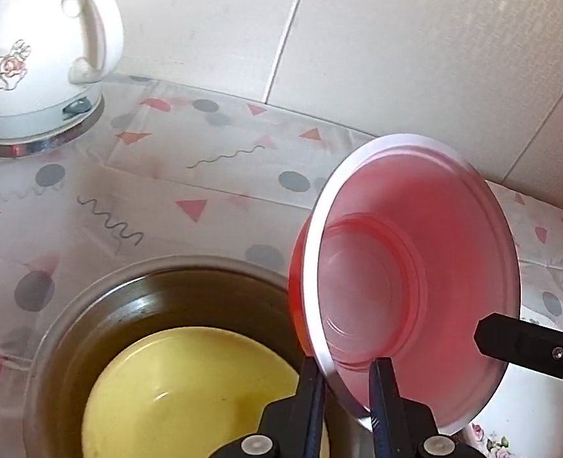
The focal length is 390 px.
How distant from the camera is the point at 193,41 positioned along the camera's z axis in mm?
416

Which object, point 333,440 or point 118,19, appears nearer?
point 333,440

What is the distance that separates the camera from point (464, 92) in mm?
458

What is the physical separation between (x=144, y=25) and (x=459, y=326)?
17.31 inches

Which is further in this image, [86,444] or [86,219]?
[86,219]

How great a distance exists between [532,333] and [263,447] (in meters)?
0.115

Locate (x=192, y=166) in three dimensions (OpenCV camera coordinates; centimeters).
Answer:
(-8.2, -5.8, 35.2)

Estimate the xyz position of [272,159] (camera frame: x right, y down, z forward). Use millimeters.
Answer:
(-10, -69, 389)

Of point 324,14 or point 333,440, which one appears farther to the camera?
point 324,14

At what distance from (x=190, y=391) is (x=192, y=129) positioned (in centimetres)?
27.9

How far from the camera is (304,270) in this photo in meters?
0.116

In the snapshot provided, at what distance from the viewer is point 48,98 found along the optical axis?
29.3 cm

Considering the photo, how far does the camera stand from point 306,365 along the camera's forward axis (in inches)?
4.34

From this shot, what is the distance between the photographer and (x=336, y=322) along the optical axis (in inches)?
6.30

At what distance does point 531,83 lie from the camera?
437 millimetres

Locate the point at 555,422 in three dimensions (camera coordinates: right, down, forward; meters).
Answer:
(0.214, 0.153, 0.229)

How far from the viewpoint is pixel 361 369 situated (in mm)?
154

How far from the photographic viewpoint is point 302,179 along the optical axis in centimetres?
37.8

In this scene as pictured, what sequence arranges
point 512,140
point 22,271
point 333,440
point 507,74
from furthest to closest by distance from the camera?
point 512,140 > point 507,74 > point 22,271 > point 333,440

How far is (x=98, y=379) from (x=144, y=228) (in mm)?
144

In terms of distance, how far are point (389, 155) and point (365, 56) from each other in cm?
34.2

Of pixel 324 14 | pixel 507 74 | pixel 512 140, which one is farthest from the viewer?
pixel 512 140

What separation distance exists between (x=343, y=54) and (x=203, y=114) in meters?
0.176
